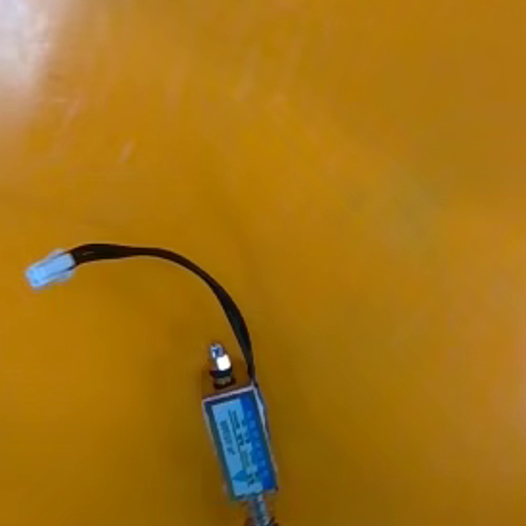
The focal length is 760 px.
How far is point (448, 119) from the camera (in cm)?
19.1
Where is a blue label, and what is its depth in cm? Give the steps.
Pixel: (239, 430)
Endpoints: (217, 449), (268, 437)
Size in the image = √((268 - 217)² + (449 - 437)²) = 52 px
Actual size ≈ 1.3 cm
Distance from the camera = focal length · actual size / size in the image = 760 · 1.3 / 52 = 19.0 cm
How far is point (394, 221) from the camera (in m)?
0.194
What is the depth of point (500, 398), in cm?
20.4
